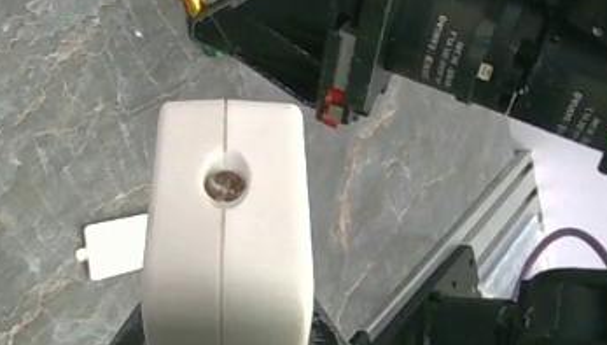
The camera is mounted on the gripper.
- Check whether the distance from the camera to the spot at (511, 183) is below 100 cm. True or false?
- True
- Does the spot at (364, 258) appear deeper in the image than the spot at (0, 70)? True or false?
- True
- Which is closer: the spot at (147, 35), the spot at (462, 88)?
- the spot at (462, 88)
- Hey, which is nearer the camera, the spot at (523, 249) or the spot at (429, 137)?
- Looks like the spot at (429, 137).
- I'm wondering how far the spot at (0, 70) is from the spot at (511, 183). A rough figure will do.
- Just about 58 cm.
